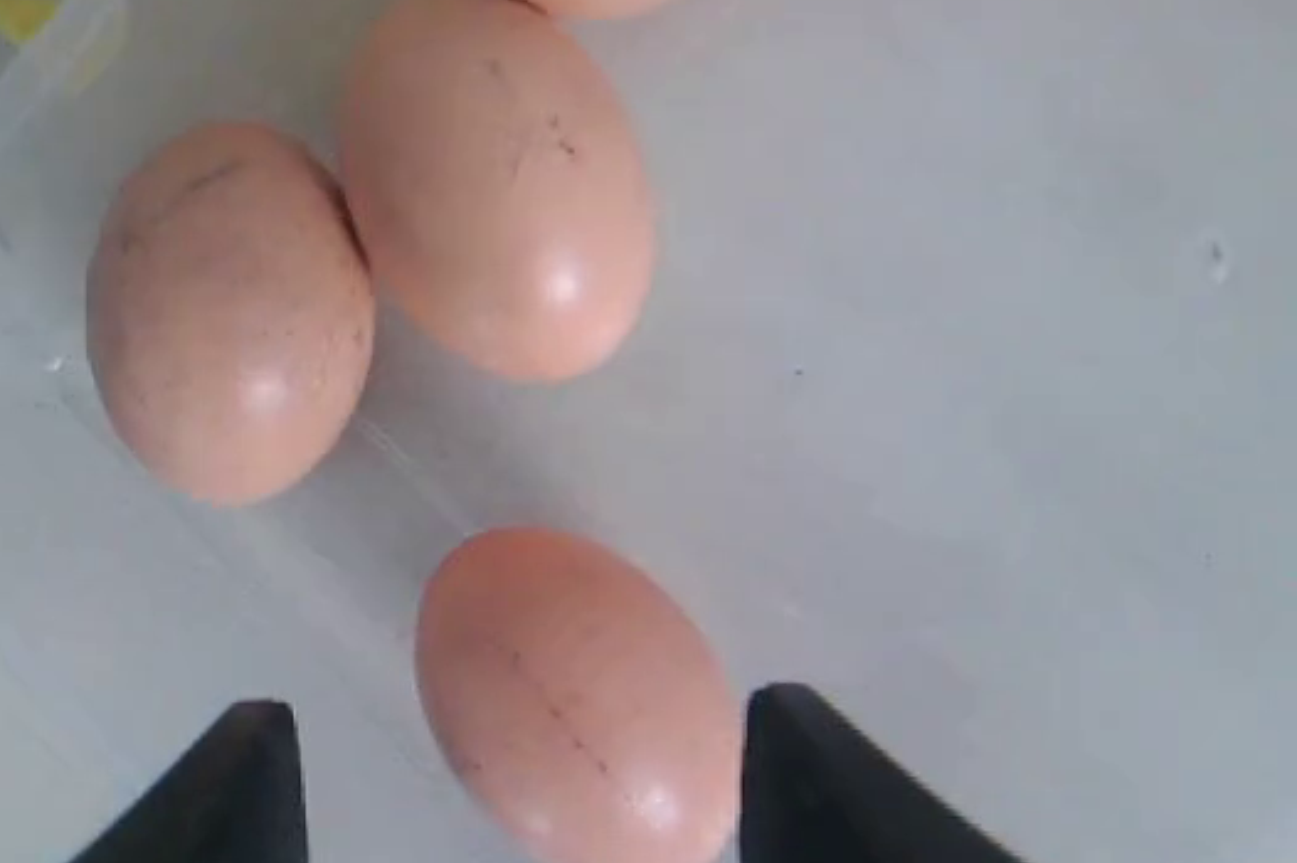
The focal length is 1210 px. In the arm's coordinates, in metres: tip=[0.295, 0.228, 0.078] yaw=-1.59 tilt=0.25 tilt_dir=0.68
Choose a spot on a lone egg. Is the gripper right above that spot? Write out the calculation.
Lone egg: pixel (578, 703)
Where the gripper would land: (568, 627)
Offset right in the picture ≈ 0.002 m
Offset up in the picture ≈ -0.009 m
Picture right, in the arm's axes = (cos(yaw), sin(yaw)) = (cos(-1.59), sin(-1.59)) = (-0.019, -1.000)
Picture up, in the arm's axes = (-sin(yaw), cos(yaw)) = (1.000, -0.019)
Move = offset right · picture right + offset up · picture up = 0.002 · (-0.019, -1.000) + (-0.009) · (1.000, -0.019) = (-0.009, -0.002) m
New position = tip + move = (0.295, 0.228) + (-0.009, -0.002) = (0.286, 0.226) m
Distance to move = √((-0.009)² + (-0.002)²) = 0.009 m
Lined up (within 0.02 m)? 0.009 < 0.02, so yes
